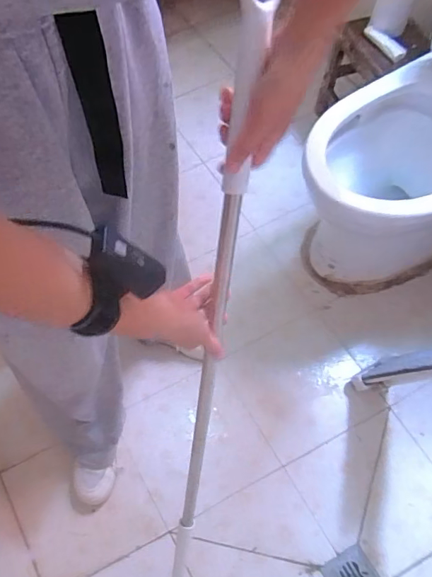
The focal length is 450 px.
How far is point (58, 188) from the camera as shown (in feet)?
1.49

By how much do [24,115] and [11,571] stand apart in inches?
31.45

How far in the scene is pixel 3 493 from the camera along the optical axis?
92.6 centimetres

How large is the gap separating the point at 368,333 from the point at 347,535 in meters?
0.50

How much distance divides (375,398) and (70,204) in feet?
2.93

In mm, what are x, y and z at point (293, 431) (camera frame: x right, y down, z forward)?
(181, 342, 1058)

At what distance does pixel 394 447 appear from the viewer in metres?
1.05

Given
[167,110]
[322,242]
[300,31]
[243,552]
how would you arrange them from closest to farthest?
[300,31]
[167,110]
[243,552]
[322,242]

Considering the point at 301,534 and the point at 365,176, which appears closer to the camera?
the point at 301,534

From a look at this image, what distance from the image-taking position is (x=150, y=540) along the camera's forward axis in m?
0.91

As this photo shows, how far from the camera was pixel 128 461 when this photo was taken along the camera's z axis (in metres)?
1.00

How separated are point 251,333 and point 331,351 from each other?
0.21m

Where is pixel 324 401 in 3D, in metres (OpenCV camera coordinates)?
(0.258, 0.277, 1.098)

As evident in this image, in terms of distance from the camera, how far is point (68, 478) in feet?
3.15

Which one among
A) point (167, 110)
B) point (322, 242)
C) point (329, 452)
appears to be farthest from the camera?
point (322, 242)

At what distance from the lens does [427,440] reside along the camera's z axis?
105.6 centimetres

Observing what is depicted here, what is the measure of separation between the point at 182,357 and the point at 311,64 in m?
0.83

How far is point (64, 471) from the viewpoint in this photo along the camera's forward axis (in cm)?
96.5

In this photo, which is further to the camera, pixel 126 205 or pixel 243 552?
pixel 243 552

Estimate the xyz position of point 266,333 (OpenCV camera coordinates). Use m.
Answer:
(0.124, 0.120, 1.173)

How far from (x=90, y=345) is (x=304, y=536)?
0.65 metres

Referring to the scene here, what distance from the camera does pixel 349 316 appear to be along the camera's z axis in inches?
48.98

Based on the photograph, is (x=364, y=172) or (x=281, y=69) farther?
(x=364, y=172)
